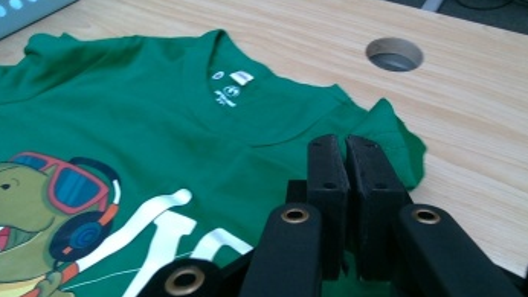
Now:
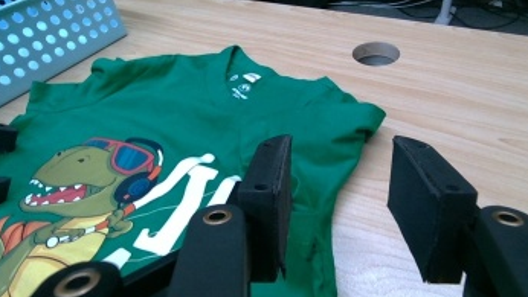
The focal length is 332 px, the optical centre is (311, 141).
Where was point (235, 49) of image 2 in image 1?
[220, 34]
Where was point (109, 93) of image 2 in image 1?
[49, 86]
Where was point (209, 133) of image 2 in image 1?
[185, 157]
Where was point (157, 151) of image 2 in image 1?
[113, 182]
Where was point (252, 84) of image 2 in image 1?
[242, 87]
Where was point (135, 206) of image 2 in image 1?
[78, 267]
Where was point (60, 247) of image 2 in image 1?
out of view
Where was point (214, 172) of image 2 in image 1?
[191, 224]
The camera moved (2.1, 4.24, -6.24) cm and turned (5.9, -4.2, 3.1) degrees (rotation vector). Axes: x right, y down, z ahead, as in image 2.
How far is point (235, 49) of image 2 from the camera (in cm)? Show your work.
In image 1: (220, 34)
Lens distortion: small
Corrected for the turn = (220, 34) rotated by (-5.9, 4.2, -3.1) degrees = (243, 76)
Disparity in y = 76 - 49 = 27 px
Pixels from centre = 76 - 141 = -65 px
Depth = (focal length · move down - pixels from centre · move ahead) / disparity = (332 · 4.24 - (-65) · (-6.24)) / 27 = (1407.68 - 405.6) / 27 = 1002.08 / 27 = 37.1 cm
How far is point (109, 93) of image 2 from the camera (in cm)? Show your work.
In image 1: (49, 86)
Lens distortion: small
Corrected for the turn = (49, 86) rotated by (-5.9, 4.2, -3.1) degrees = (87, 135)
Disparity in y = 135 - 93 = 42 px
Pixels from centre = 135 - 141 = -6 px
Depth = (focal length · move down - pixels from centre · move ahead) / disparity = (332 · 4.24 - (-6) · (-6.24)) / 42 = (1407.68 - 37.44) / 42 = 1370.24 / 42 = 32.6 cm
